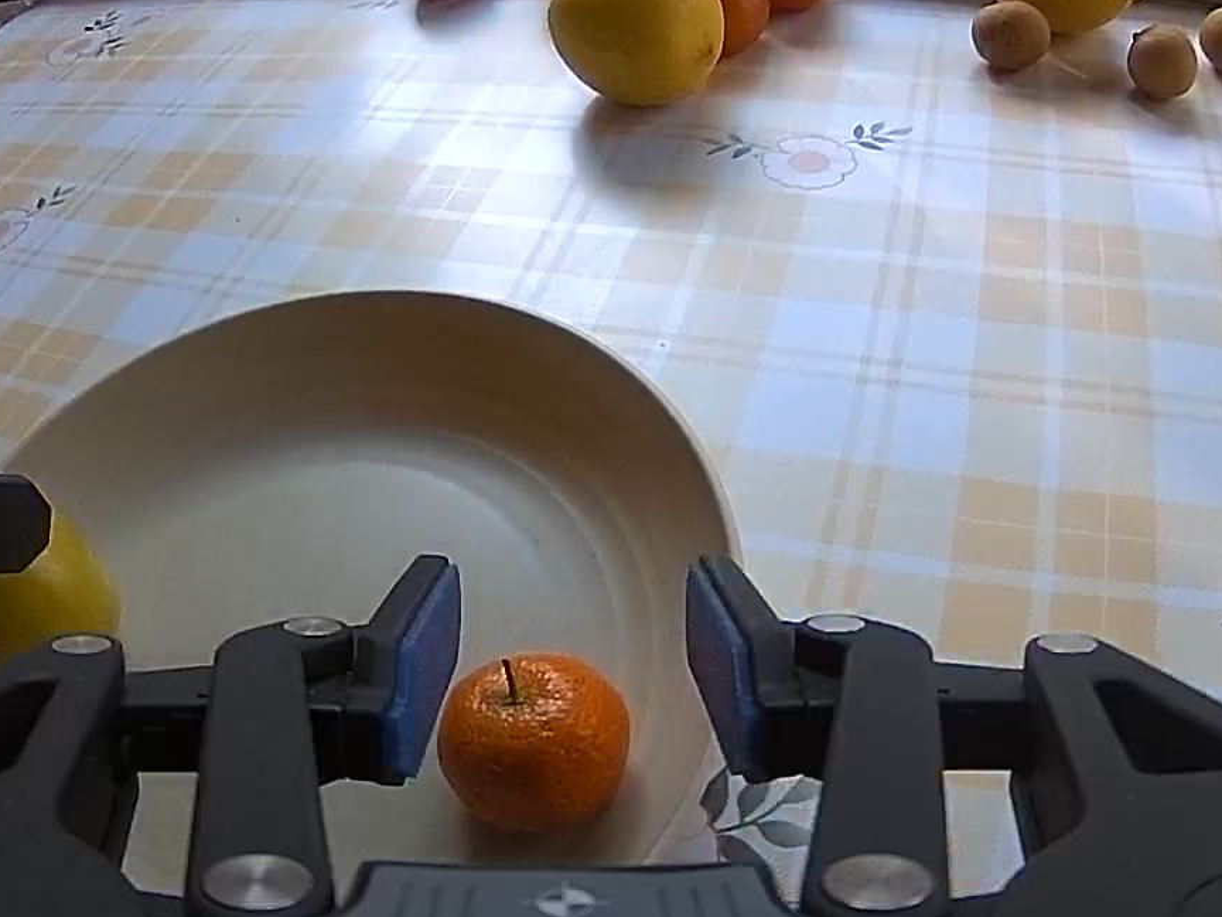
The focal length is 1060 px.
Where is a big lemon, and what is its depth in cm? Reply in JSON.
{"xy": [631, 20], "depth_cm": 33.2}
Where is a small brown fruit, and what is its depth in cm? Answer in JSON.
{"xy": [1157, 58], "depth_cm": 31.1}
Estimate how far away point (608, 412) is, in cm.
23.4
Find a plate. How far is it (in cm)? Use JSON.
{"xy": [286, 454], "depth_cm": 26.0}
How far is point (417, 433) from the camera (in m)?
0.26
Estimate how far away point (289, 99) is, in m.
0.41
